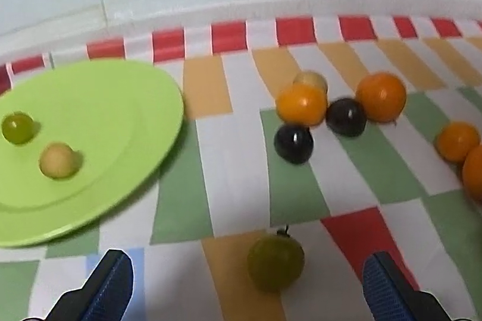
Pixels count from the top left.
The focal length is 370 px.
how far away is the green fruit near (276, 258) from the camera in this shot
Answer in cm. 16.8 cm
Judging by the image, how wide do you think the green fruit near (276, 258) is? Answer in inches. 1.1 in
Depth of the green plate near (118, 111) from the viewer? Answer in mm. 284 mm
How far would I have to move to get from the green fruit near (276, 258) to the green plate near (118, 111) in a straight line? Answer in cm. 18.8 cm
